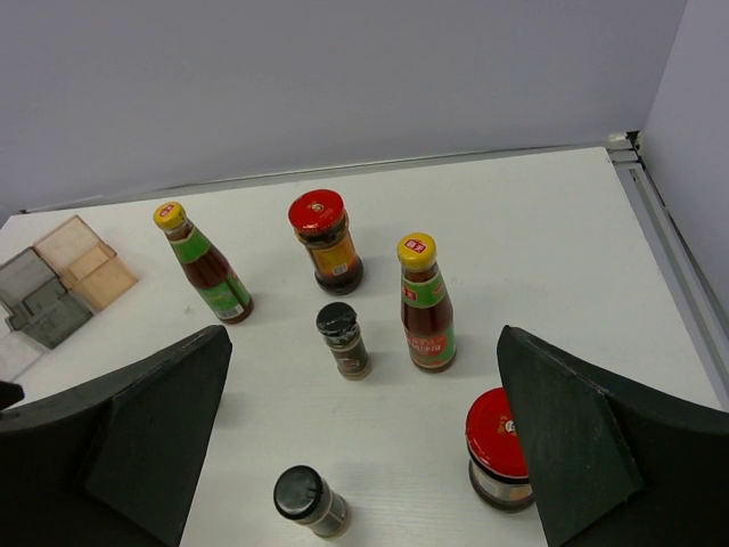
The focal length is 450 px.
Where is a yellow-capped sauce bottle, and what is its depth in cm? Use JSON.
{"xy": [209, 272], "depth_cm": 52.9}
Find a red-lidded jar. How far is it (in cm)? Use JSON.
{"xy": [497, 467], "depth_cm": 31.0}
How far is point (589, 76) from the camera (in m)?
0.640
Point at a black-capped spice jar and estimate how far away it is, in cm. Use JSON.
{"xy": [304, 500], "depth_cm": 34.5}
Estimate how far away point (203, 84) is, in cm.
68.4
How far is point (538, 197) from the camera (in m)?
0.637
